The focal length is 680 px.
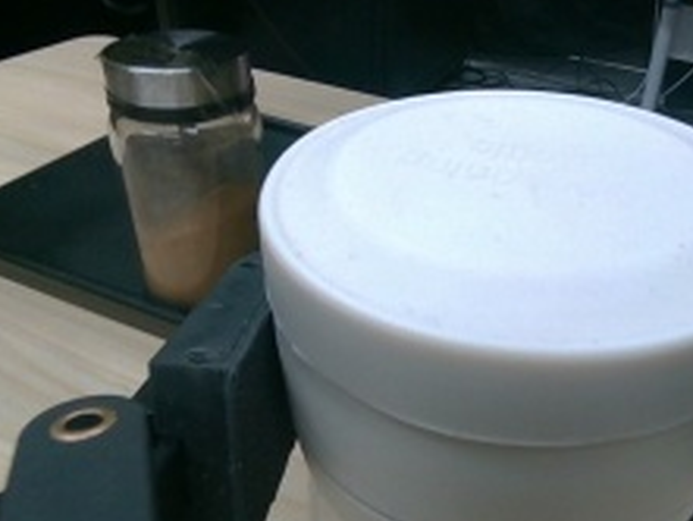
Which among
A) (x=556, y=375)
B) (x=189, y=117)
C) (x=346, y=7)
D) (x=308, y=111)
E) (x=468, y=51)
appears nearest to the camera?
(x=556, y=375)

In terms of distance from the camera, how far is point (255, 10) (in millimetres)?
1939

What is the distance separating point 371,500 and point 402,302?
0.025 m

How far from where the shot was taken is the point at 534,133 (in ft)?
0.265

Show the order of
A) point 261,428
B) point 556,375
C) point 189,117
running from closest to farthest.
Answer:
point 556,375, point 261,428, point 189,117

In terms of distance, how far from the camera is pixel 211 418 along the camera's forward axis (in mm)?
71

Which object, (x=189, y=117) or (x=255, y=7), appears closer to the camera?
(x=189, y=117)

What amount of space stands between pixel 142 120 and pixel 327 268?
232 mm

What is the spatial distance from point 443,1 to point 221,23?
661mm

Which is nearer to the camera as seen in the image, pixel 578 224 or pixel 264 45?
pixel 578 224

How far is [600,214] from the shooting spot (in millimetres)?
67

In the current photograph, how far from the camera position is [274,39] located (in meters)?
1.977

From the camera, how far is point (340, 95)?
1.934 feet

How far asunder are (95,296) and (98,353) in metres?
0.028

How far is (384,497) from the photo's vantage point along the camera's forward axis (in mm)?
69

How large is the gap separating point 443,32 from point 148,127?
1998 millimetres

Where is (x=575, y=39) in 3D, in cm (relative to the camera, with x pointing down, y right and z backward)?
(-73.0, 75.4, -215.8)

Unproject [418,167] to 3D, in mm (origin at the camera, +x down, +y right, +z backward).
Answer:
(-10, 8, -76)

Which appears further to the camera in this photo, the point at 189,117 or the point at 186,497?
the point at 189,117

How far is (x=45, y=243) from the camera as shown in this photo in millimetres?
371

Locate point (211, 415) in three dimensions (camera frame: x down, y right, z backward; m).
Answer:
(0.016, -0.013, -0.071)

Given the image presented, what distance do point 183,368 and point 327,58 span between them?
1.950 meters

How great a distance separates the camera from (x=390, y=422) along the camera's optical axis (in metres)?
0.063
